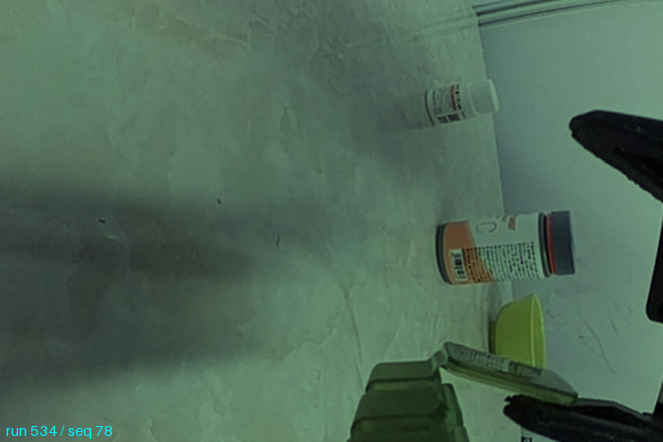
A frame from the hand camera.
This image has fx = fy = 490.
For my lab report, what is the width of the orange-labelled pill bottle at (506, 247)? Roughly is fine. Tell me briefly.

Maybe 5 cm.

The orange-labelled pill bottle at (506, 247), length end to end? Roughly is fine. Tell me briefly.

It comes to about 11 cm.

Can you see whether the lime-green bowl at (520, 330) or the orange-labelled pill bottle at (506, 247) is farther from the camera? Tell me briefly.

It's the lime-green bowl.

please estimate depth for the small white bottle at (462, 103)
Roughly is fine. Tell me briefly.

That's 40 cm.

